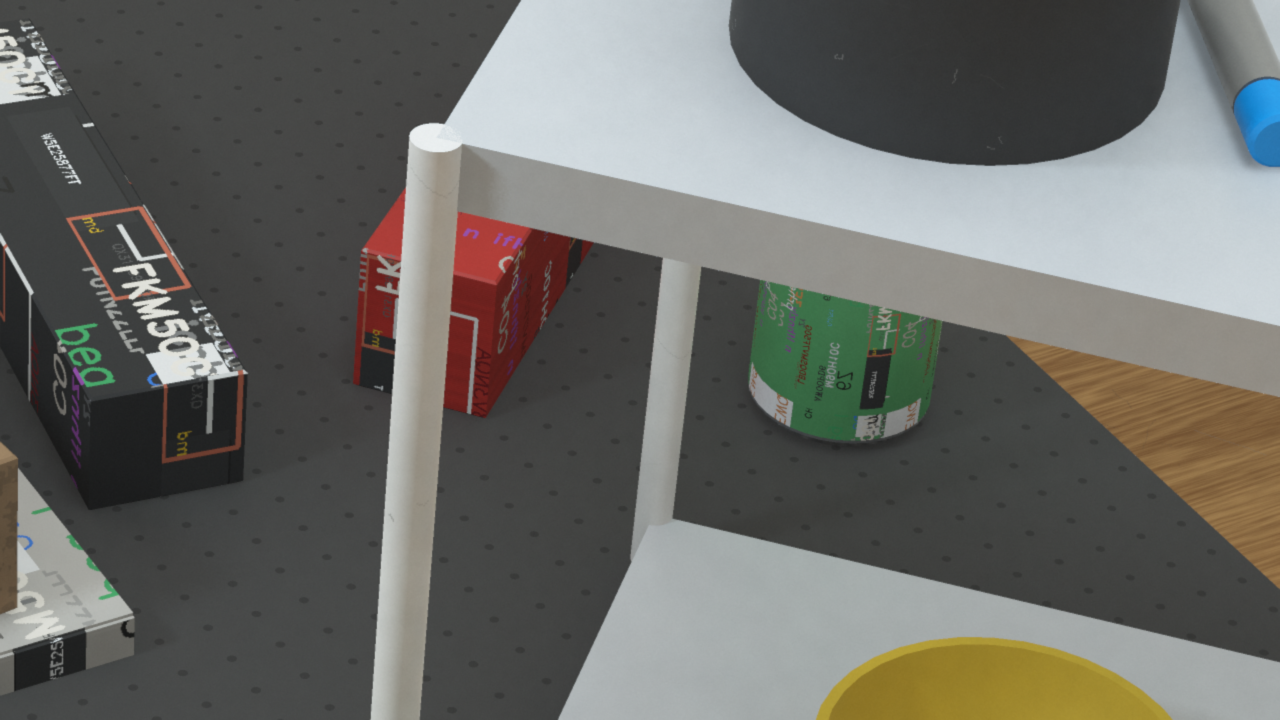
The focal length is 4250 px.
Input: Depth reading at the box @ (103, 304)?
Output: 117.5 cm.
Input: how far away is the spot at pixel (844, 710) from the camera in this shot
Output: 105.3 cm.
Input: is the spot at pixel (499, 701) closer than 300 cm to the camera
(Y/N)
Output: Y.
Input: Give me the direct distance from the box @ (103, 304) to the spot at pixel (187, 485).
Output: 5.6 cm.
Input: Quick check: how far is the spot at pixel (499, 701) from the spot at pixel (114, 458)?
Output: 13.0 cm.
